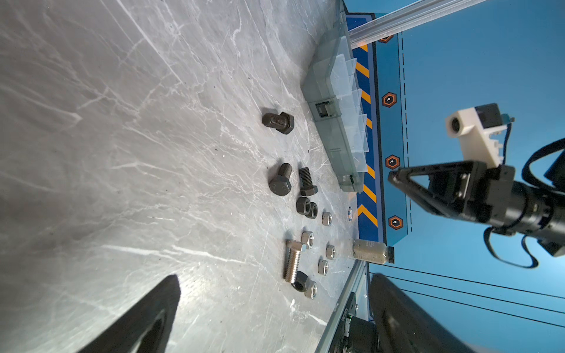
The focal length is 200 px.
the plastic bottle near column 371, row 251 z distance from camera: 56.9 cm.
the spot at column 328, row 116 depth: 34.7 cm.
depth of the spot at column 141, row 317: 6.8 cm.
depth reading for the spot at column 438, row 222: 62.8 cm.
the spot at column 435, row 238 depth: 63.6 cm.
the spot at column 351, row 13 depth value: 60.3 cm.
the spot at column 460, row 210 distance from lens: 23.6 cm.
